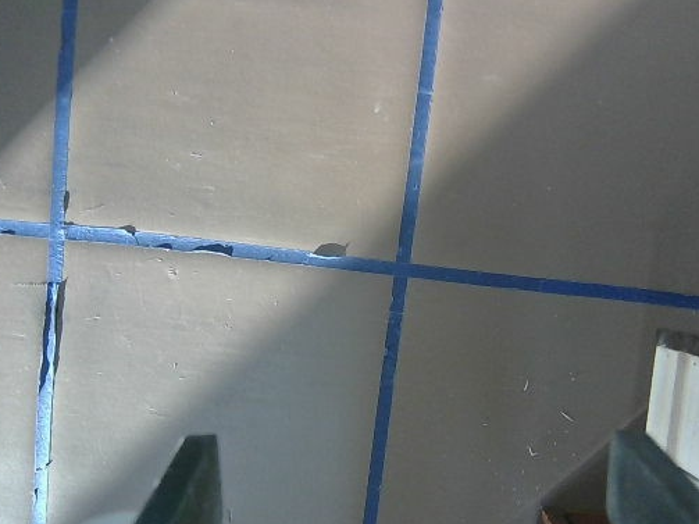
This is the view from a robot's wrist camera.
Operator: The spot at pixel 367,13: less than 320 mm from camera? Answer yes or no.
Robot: no
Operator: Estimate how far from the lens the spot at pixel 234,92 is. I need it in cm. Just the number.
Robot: 45.0
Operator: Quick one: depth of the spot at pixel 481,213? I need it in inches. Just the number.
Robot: 17.6
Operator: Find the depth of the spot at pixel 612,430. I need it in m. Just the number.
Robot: 0.448
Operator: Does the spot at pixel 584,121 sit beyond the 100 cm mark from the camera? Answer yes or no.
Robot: no
